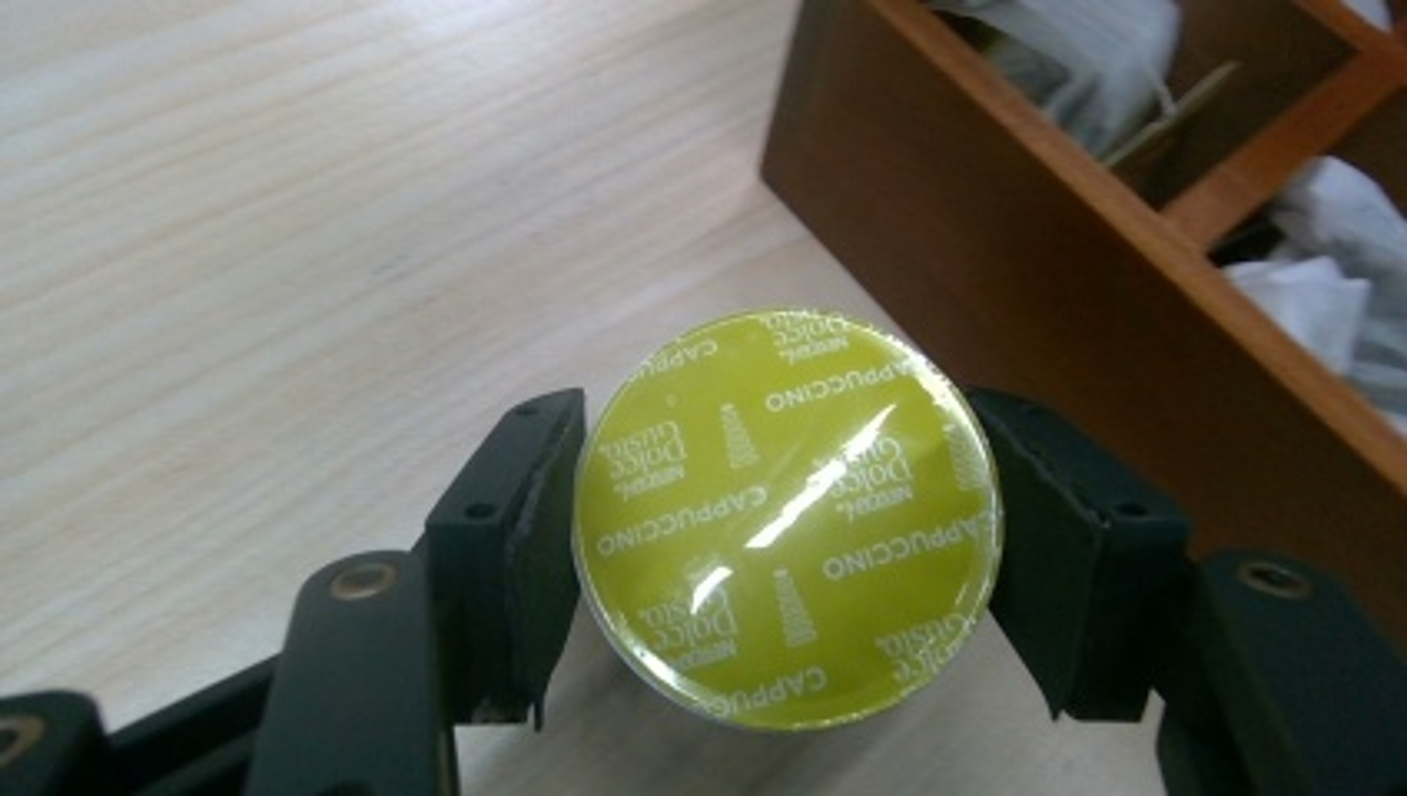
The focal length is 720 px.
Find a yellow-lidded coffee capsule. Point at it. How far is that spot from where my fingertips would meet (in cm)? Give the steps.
Where the fingertips would meet: pixel (765, 446), depth ≈ 11.4 cm
Yellow-lidded coffee capsule: pixel (788, 538), depth ≈ 7.6 cm
Ahead = object depth − fingertip depth = 7.6 − 11.4 = -3.8 cm
Right of the fingertips ≈ -0.1 cm
Down from the fingertips ≈ 0.7 cm
Straight-line distance = √(ahead² + right² + down²) = √((-3.8)² + (-0.1)² + 0.7²) = 3.9 cm
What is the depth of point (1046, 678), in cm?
7.5
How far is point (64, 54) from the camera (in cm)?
14.7
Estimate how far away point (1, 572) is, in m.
0.112
